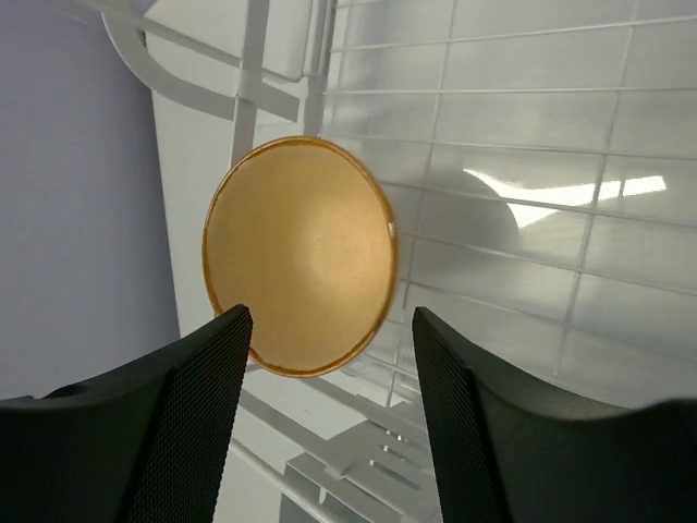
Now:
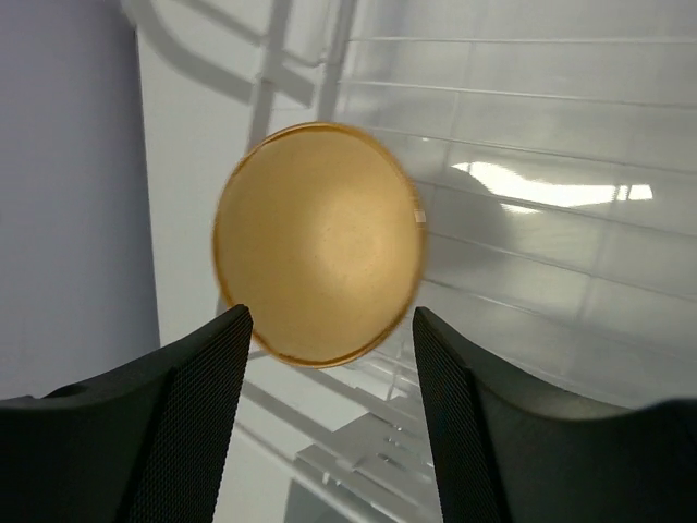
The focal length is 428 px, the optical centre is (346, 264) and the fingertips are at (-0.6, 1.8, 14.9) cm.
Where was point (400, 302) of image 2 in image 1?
[379, 310]
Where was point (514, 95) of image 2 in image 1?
[494, 92]
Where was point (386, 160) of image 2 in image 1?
[358, 170]
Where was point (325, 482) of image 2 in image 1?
[322, 497]
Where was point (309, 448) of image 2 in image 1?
[300, 456]
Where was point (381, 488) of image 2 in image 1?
[368, 496]
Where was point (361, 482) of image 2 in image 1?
[348, 489]
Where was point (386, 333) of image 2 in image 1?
[367, 341]
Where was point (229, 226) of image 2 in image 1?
[216, 241]
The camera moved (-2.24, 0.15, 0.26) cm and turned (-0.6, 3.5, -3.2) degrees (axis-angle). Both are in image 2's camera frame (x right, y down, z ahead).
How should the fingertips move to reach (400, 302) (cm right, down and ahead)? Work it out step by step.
Same point in image 1: (379, 310)
Lens distortion: small
Corrected for the turn = (379, 310) rotated by (0.6, -3.5, 3.2) degrees = (350, 306)
Parallax in x = 350 - 400 = -50 px
Pixels from centre = 350 - 346 = 4 px
Depth = (focal length * move right - pixels from centre * move ahead) / parallax = (428 * (-2.24) - 4 * 0.26) / (-50) = (-958.72 - 1.04) / (-50) = -959.76 / (-50) = 19.2 cm
Right of the camera = (x - centre x) * depth / focal length = (400 - 346) * 19.2 / 428 = 2.4 cm
Down from the camera = (y - centre y) * depth / focal length = (302 - 264) * 19.2 / 428 = 1.7 cm
From the fingertips = (right, down, depth) - fingertips = (2.4, 1.7, 19.2) - (-0.6, 1.8, 14.9) = (3.0, -0.1, 4.3) cm
Between the fingers? no
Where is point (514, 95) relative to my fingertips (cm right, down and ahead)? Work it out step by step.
Same point in image 1: (494, 92)
Lens distortion: small
Corrected for the turn = (494, 92) rotated by (0.6, -3.5, 3.2) degrees = (475, 98)
Parallax in x = 475 - 514 = -39 px
Pixels from centre = 475 - 346 = 129 px
Depth = (focal length * move right - pixels from centre * move ahead) / parallax = (428 * (-2.24) - 129 * 0.26) / (-39) = (-958.72 - 33.54) / (-39) = -992.26 / (-39) = 25.4 cm
Right of the camera = (x - centre x) * depth / focal length = (514 - 346) * 25.4 / 428 = 10.0 cm
Down from the camera = (y - centre y) * depth / focal length = (95 - 264) * 25.4 / 428 = -10.0 cm
From the fingertips = (right, down, depth) - fingertips = (10.0, -10.0, 25.4) - (-0.6, 1.8, 14.9) = (10.6, -11.8, 10.5) cm
Between the fingers? no
